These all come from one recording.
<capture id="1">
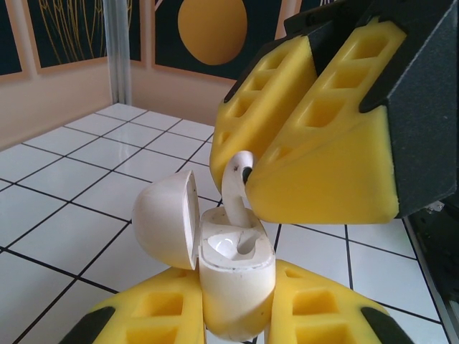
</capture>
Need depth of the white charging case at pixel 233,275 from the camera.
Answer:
It's about 2.6 inches away.
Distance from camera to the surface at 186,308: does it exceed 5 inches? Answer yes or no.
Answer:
no
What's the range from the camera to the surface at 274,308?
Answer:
I'd estimate 2.5 inches.
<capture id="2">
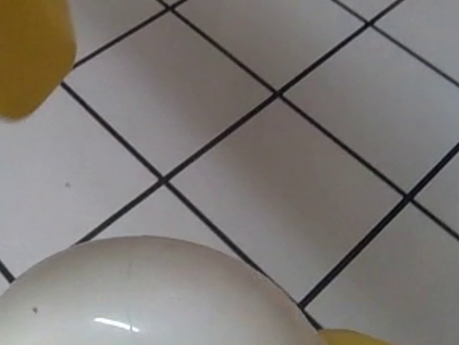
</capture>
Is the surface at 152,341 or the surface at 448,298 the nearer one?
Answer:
The surface at 152,341 sits closer.
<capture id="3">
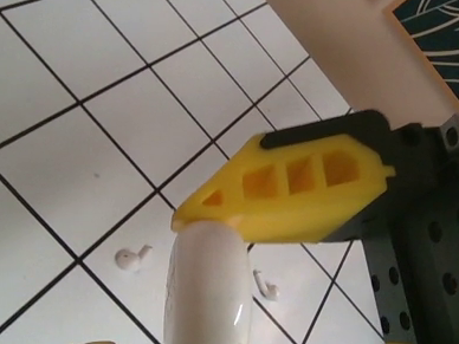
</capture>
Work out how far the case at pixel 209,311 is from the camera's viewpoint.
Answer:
The case at pixel 209,311 sits about 4.6 inches away.
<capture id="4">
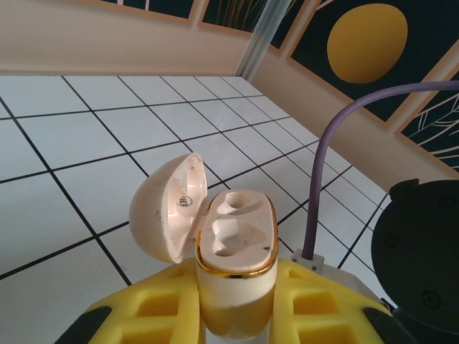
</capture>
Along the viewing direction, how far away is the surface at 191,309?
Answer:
I'd say 2.5 inches.
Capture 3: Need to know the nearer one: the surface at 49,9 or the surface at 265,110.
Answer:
It's the surface at 49,9.
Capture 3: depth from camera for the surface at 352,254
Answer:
Its depth is about 21.5 inches.
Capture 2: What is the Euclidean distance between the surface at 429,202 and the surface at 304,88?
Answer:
Just about 4.0 inches.
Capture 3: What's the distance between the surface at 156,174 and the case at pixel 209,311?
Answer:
Somewhere around 12.4 inches.
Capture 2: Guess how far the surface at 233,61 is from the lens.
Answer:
Depth: 16.4 inches.
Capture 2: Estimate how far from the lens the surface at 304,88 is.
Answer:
The surface at 304,88 sits about 16.3 inches away.
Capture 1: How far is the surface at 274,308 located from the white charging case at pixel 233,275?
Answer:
I'd say 0.5 inches.
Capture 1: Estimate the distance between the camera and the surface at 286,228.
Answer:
Roughly 16.7 inches.
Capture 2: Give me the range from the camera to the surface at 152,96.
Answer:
About 15.3 inches from the camera.
